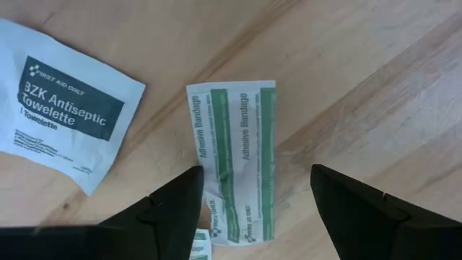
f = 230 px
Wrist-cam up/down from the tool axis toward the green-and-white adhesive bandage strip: Up.
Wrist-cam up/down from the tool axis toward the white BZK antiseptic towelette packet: Up.
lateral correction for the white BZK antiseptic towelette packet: Left.
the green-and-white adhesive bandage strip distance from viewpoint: 10.1 centimetres.
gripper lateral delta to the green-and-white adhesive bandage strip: 0.8 centimetres left.
